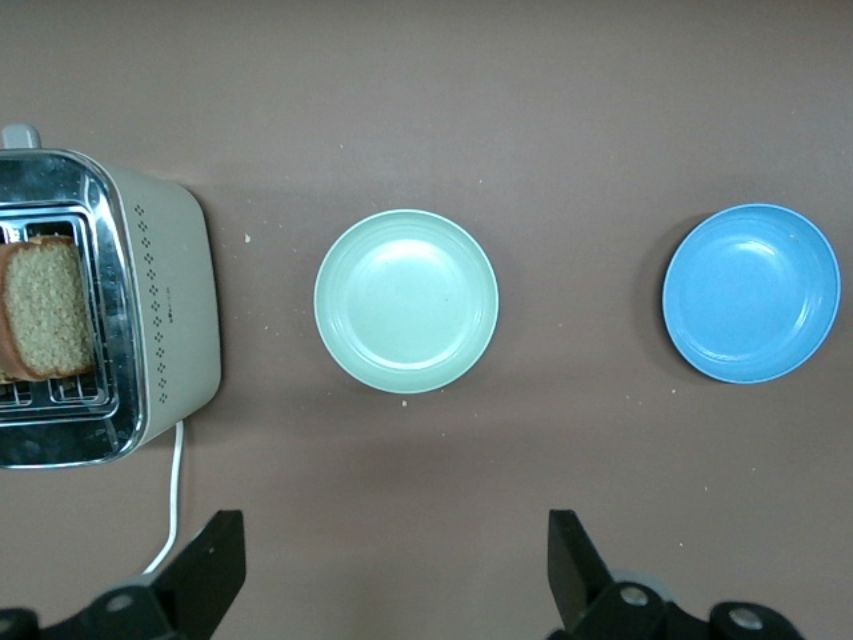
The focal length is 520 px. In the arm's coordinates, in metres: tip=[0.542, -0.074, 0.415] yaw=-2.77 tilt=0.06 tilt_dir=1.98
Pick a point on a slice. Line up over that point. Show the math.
Slice: at (45, 334)
Spot straight below the gripper: (420, 326)
Error right in the picture ≈ -0.272 m
Error up in the picture ≈ 0.029 m
Picture right, in the arm's axes = (cos(yaw), sin(yaw)) = (cos(-2.77), sin(-2.77)) = (-0.932, -0.363)
Picture up, in the arm's axes = (-sin(yaw), cos(yaw)) = (0.363, -0.932)
Move = error right * picture right + error up * picture up = -0.272 * (-0.932, -0.363) + 0.029 * (0.363, -0.932) = (0.264, 0.072) m
Target = tip + move = (0.542, -0.074) + (0.264, 0.072) = (0.806, -0.002) m
Length of the move = sqrt(0.264^2 + 0.072^2) = 0.274 m
Lined up before moving (within 0.02 m)? 0.274 >= 0.02, so no
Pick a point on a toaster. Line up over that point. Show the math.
Toaster: at (135, 226)
Spot straight below the gripper: (420, 326)
Error right in the picture ≈ -0.224 m
Error up in the picture ≈ 0.108 m
Picture right, in the arm's axes = (cos(yaw), sin(yaw)) = (cos(-2.77), sin(-2.77)) = (-0.932, -0.363)
Picture up, in the arm's axes = (-sin(yaw), cos(yaw)) = (0.363, -0.932)
Move = error right * picture right + error up * picture up = -0.224 * (-0.932, -0.363) + 0.108 * (0.363, -0.932) = (0.248, -0.019) m
Target = tip + move = (0.542, -0.074) + (0.248, -0.019) = (0.790, -0.093) m
Length of the move = sqrt(0.248^2 + (-0.019)^2) = 0.249 m
Lined up before moving (within 0.02 m)? 0.249 >= 0.02, so no
